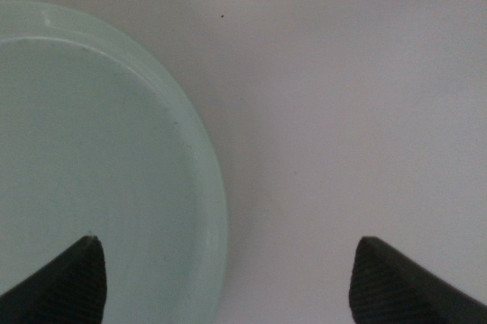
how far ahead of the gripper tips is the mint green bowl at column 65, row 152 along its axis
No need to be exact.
8 cm
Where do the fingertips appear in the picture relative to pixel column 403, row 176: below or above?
below
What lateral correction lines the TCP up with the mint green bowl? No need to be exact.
7 cm to the left
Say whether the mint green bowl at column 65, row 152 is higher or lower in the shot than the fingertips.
higher
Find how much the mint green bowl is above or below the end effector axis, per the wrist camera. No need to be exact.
1 cm up
